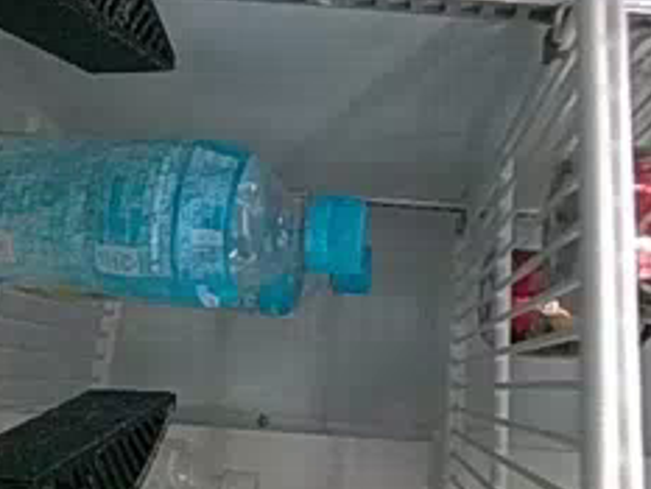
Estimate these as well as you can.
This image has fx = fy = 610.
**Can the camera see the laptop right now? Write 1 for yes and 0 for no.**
0

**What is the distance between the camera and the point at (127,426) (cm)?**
16.6 cm

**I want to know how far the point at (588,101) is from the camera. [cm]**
17.2 cm

